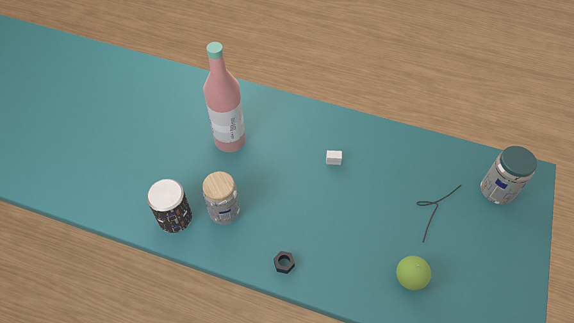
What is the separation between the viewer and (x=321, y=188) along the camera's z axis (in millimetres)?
1104

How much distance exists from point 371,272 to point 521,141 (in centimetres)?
155.2

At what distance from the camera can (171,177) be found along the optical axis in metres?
1.12

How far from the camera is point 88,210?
1.07 meters

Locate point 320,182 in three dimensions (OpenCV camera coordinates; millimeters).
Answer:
(77, 49, 1113)

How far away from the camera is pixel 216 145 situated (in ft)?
3.82

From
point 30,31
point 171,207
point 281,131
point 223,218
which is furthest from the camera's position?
point 30,31

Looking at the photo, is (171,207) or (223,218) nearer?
(171,207)

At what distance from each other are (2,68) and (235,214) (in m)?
0.80

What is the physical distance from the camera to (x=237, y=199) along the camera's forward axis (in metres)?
1.01

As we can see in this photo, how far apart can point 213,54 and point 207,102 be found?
5.25 inches

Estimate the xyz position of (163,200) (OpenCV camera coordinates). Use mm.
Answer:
(-245, 78, 963)

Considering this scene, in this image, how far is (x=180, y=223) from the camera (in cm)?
101.7

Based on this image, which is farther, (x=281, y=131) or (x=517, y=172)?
(x=281, y=131)

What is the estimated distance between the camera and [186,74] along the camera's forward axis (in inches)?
51.06

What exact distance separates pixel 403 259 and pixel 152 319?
1.17 m

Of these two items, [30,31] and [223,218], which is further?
[30,31]

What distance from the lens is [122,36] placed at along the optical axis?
2602mm

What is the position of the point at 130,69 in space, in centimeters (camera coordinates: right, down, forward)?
(-42.1, -24.7, 130.6)

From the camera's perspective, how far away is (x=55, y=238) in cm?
196.5

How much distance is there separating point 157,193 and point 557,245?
1677mm

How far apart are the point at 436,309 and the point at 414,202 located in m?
0.24

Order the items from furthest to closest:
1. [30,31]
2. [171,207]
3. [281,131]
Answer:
[30,31]
[281,131]
[171,207]
